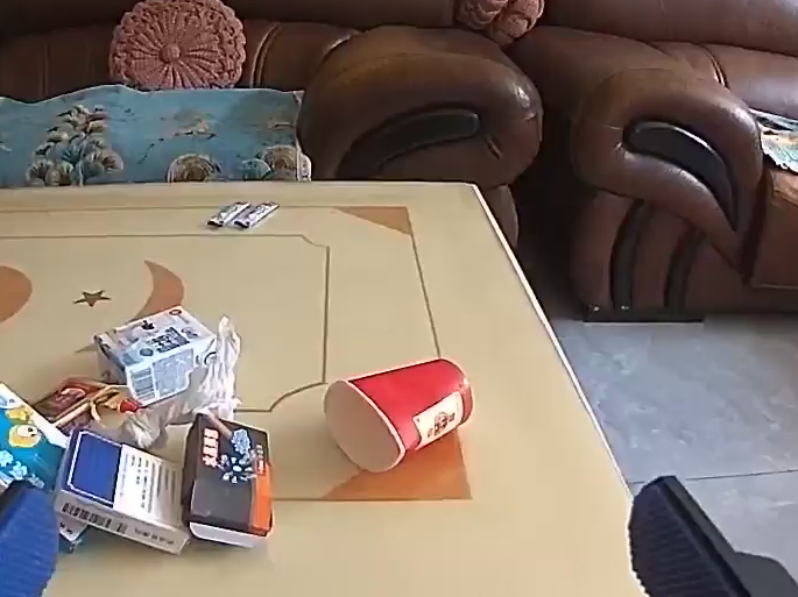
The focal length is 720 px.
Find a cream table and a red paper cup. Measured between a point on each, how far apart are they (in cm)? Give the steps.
Cream table: pixel (418, 594), depth ≈ 38.9 cm
Red paper cup: pixel (403, 413), depth ≈ 46.4 cm
Offset across the image ≈ 9.6 cm
Depth offset = 46.4 − 38.9 = 7.5 cm
Distance = √(offset across the image² + depth offset²) = √(9.6² + 7.5²) = 12.2 cm
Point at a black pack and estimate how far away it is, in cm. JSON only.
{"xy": [232, 470], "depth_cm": 43.5}
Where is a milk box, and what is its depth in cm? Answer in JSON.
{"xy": [156, 350], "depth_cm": 54.7}
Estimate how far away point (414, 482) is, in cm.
47.8
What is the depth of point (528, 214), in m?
1.744
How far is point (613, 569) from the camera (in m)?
0.397
